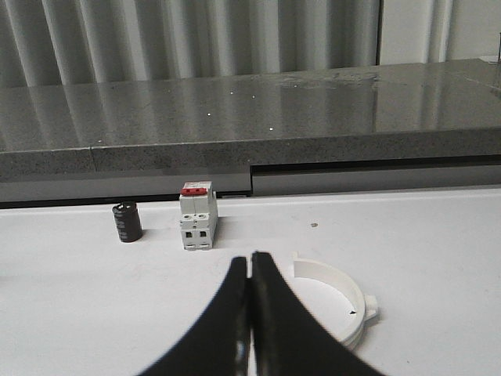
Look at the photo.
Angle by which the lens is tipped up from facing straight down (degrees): 64
